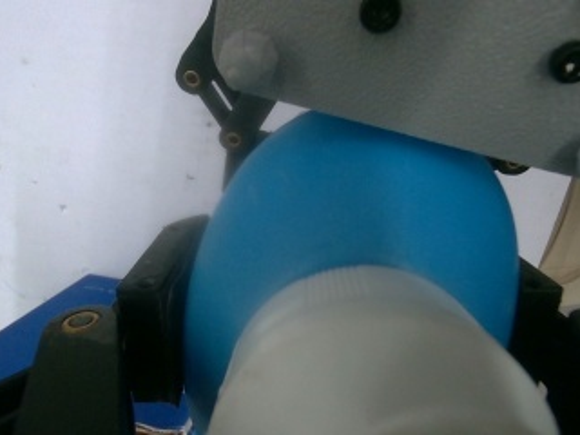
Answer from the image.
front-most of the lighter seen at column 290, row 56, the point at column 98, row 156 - not in view
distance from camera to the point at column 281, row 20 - 56 mm
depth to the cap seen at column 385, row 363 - 45 mm
